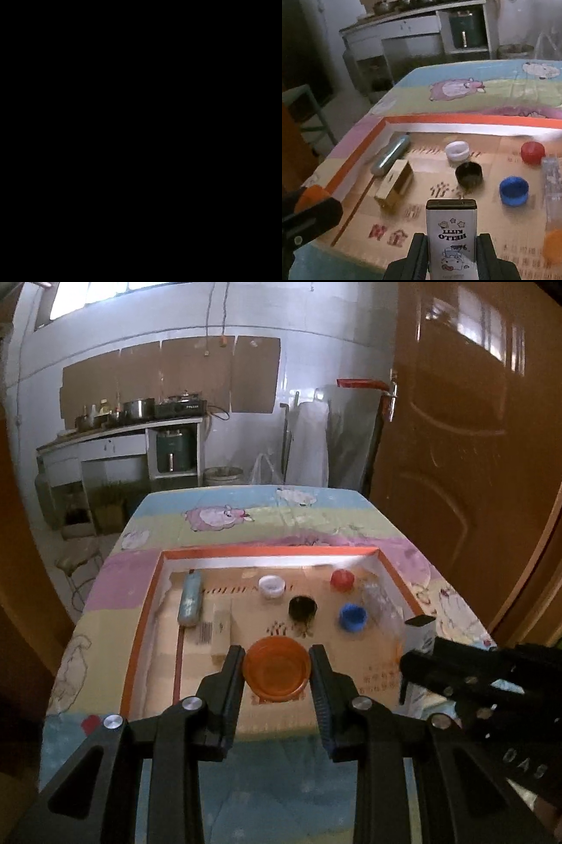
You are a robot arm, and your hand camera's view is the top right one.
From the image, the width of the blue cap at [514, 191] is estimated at 3.0 cm.
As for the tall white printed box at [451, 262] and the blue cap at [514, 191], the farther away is the blue cap.
